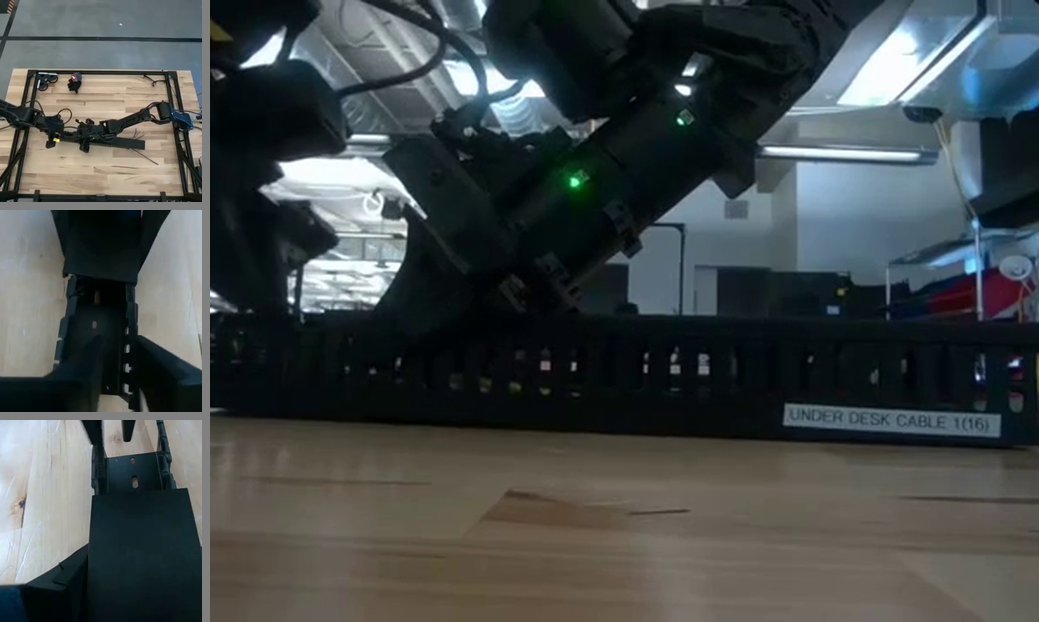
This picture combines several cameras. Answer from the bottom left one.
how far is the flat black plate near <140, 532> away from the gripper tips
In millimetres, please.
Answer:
roughly 29 millimetres
